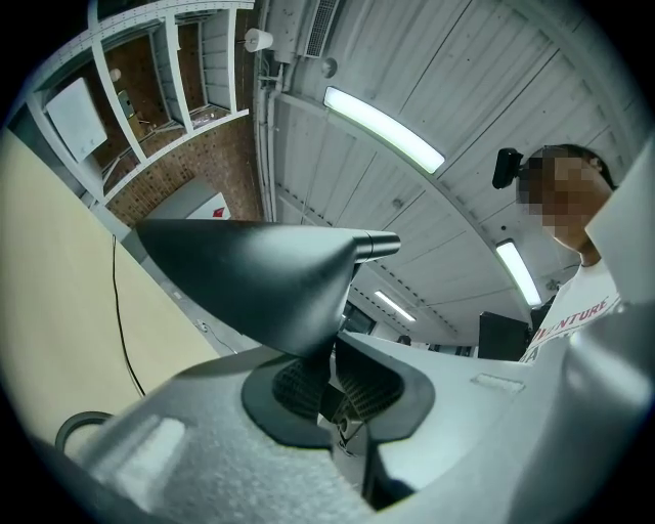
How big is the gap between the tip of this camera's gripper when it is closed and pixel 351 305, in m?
5.037

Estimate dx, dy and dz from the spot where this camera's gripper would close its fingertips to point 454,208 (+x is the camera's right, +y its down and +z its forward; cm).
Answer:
(123.8, -55.9, 110.4)

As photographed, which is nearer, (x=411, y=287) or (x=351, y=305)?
(x=411, y=287)

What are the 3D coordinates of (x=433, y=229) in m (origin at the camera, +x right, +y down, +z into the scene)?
(1.415, -0.403, 1.806)

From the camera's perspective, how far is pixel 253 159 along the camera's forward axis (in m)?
2.250

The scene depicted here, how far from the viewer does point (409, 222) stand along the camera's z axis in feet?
6.480

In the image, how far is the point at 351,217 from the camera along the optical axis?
8.643 feet

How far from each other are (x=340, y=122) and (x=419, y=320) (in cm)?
443.4

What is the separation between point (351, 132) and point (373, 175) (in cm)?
62.7

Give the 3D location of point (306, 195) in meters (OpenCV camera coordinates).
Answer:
(-0.410, -1.259, 2.887)

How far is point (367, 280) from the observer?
12.654 feet

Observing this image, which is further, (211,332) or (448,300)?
(448,300)

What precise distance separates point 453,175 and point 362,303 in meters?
4.188

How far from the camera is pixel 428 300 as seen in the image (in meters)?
2.880

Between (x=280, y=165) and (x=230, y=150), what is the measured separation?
104.4 centimetres

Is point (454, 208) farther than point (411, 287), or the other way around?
point (411, 287)

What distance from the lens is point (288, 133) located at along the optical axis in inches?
78.24

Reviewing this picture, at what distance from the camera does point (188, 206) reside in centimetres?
138.0

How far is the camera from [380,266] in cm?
311.6

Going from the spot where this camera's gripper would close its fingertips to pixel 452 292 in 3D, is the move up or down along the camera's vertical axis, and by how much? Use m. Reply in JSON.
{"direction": "down", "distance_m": 0.524}

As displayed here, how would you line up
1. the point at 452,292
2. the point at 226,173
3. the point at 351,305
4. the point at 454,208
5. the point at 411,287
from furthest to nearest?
the point at 351,305 → the point at 411,287 → the point at 452,292 → the point at 226,173 → the point at 454,208

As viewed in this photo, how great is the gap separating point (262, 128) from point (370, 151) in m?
1.522

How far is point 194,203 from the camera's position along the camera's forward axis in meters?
1.413

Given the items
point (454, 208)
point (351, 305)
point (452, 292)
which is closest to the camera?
point (454, 208)

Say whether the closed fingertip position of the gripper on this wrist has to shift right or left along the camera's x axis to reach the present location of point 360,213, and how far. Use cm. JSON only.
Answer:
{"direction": "right", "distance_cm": 53.8}

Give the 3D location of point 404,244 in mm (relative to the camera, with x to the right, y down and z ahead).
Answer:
(1238, -253, 2312)

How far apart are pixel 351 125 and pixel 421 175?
86.9 centimetres
